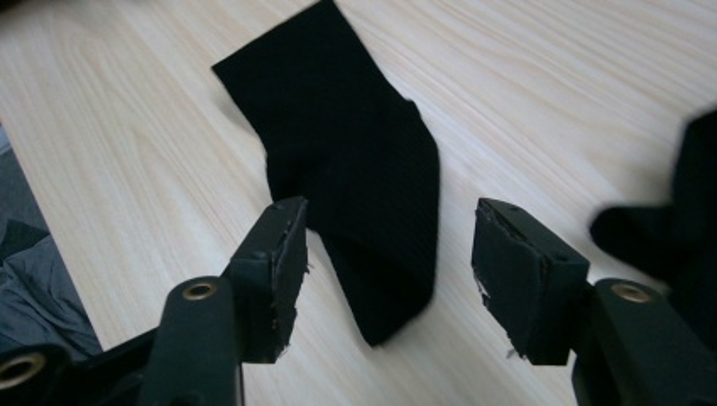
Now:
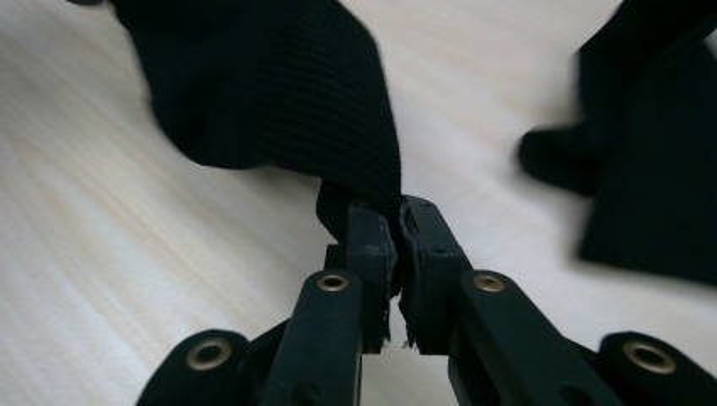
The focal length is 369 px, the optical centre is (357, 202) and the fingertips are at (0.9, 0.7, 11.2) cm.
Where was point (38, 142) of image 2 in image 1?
[154, 142]
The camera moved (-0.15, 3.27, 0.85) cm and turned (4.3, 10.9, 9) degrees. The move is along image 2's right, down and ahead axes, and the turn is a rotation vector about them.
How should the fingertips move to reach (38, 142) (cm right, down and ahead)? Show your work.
Same point in image 1: (154, 142)
Lens distortion: small
With the camera's turn undone = (154, 142) rotated by (-4.3, -10.9, -9) degrees = (47, 206)
Shift in y = 206 - 142 = 64 px
Pixels from centre = 206 - 202 = 4 px
Depth = (focal length * move down - pixels from centre * move ahead) / shift = (369 * 3.27 - 4 * 0.85) / 64 = (1206.63 - 3.4) / 64 = 1203.23 / 64 = 18.8 cm
Right of the camera ≈ -16.5 cm
Down from the camera ≈ -3.1 cm
From the fingertips = (right, down, depth) - fingertips = (-16.5, -3.1, 18.8) - (0.9, 0.7, 11.2) = (-17.4, -3.8, 7.6) cm
If I closed now, would that point be between the fingertips? no
